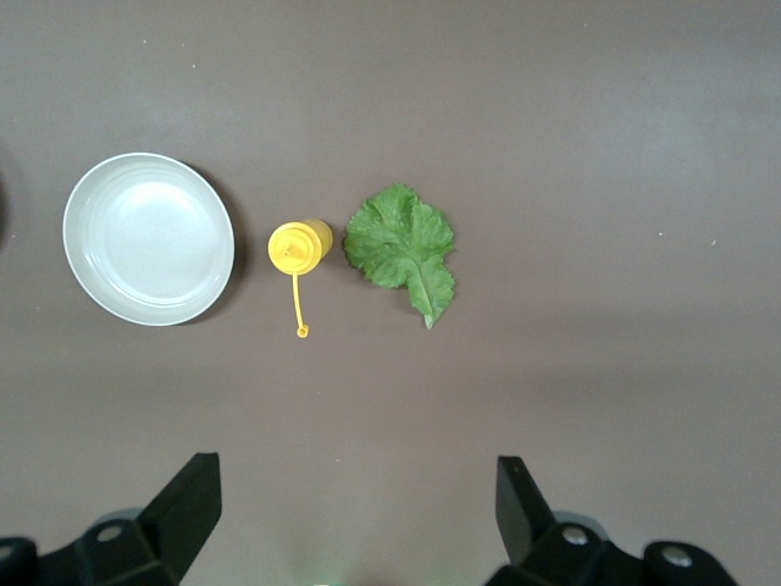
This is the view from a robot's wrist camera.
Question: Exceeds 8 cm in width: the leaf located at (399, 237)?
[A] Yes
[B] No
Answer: A

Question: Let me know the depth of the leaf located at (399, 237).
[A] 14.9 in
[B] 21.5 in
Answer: B

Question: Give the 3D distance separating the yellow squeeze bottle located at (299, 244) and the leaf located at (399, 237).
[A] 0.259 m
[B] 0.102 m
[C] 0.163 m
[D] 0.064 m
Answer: C

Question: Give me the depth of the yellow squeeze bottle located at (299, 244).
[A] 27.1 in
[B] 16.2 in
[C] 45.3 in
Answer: B

